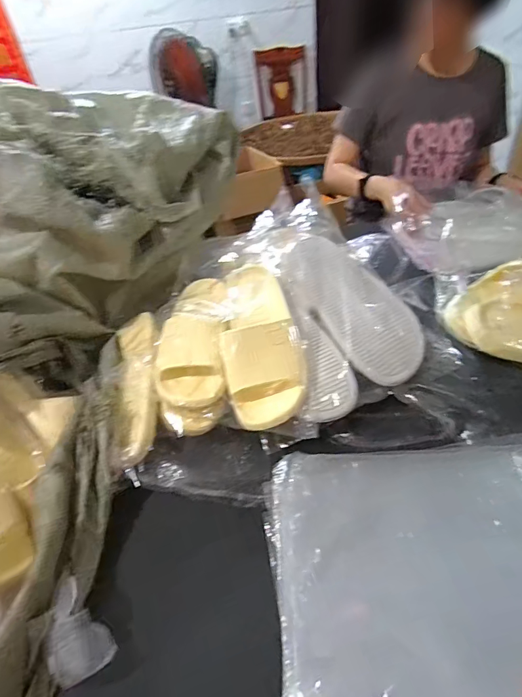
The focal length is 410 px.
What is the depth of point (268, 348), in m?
0.51
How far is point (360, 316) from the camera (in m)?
0.56
